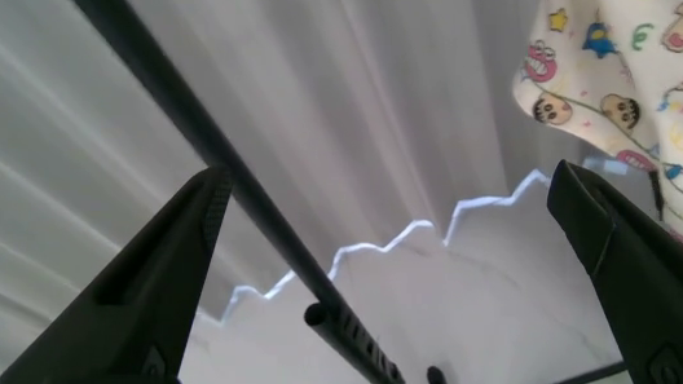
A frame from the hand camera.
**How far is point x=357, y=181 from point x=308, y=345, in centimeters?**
49.2 cm

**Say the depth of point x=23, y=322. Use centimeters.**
125.4 cm

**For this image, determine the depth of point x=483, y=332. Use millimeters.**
1049 mm

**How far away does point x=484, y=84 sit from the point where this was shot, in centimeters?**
99.7 cm

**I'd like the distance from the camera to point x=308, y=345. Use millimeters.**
1208 mm

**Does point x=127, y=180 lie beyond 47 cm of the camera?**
Yes

